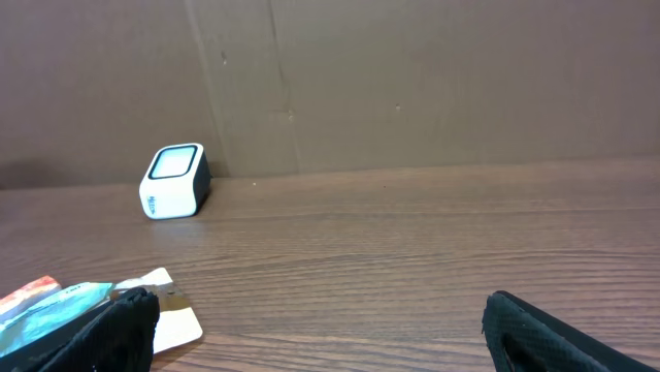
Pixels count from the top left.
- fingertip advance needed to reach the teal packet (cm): 17
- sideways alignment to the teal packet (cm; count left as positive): 25
